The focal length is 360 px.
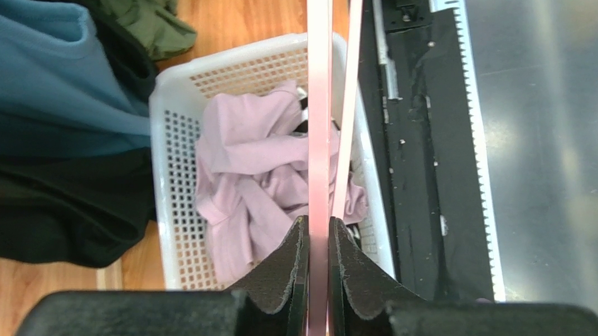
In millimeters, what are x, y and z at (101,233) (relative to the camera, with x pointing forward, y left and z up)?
(509, 270, -91)

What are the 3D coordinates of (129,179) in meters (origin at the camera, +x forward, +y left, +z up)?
(0.413, 0.187, -0.014)

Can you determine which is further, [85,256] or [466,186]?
[85,256]

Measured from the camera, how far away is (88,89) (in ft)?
1.211

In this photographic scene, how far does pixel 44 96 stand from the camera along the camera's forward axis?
0.342 metres

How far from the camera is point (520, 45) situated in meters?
0.491

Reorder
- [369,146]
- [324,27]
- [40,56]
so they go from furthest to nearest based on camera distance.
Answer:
[369,146], [40,56], [324,27]

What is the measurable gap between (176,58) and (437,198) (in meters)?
0.468

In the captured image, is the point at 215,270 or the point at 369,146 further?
the point at 215,270

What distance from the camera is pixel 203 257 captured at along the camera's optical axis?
1.605ft

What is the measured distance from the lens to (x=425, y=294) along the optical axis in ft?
1.511

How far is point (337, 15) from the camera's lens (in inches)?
22.21

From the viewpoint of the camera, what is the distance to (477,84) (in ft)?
1.622

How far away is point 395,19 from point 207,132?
12.61 inches

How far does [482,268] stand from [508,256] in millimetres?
37

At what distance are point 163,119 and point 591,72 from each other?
22.59 inches

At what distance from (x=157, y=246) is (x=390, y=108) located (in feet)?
1.335

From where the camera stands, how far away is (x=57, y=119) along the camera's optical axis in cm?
38.0

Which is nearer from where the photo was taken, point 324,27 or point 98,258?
point 324,27

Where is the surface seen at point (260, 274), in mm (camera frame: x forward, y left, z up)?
(87, 9, -26)

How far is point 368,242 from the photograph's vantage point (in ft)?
1.400

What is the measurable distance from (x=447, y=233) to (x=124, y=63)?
436 millimetres

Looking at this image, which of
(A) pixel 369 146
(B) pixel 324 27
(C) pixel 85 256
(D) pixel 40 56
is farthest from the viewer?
(C) pixel 85 256
